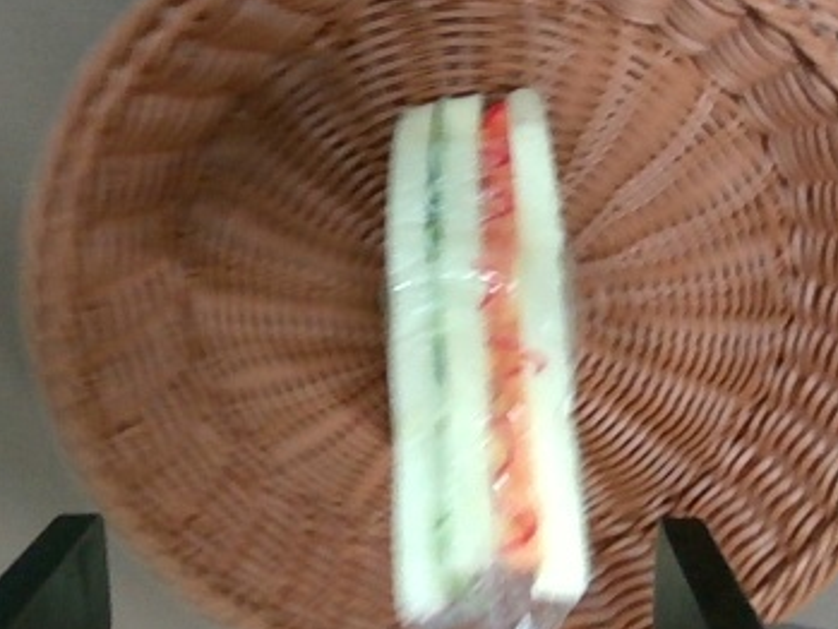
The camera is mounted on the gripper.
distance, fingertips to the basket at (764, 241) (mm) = 205
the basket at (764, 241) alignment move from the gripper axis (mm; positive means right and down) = [120, -22]
